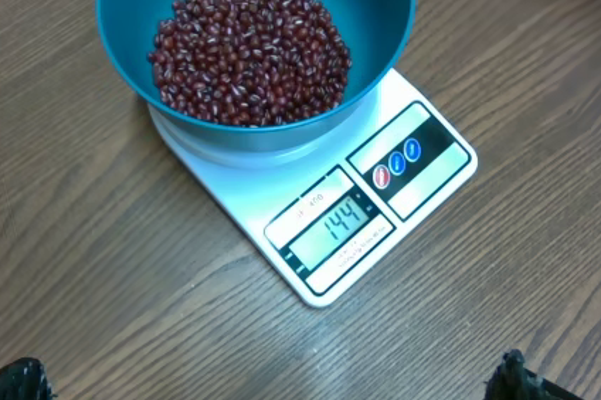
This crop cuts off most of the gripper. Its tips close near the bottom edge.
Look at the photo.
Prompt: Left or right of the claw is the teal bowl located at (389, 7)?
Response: Right, judging by the image.

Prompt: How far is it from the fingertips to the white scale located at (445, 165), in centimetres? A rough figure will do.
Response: Around 25cm, I'd say.

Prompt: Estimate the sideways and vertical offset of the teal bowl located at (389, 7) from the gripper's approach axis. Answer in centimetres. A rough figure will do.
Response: Shift 6cm right and 7cm up.

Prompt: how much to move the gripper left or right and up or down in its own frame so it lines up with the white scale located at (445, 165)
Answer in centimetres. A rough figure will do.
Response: The gripper should go 11cm right and 3cm down.

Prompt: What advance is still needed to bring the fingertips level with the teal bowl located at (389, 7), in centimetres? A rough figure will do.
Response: 22cm along the approach axis.

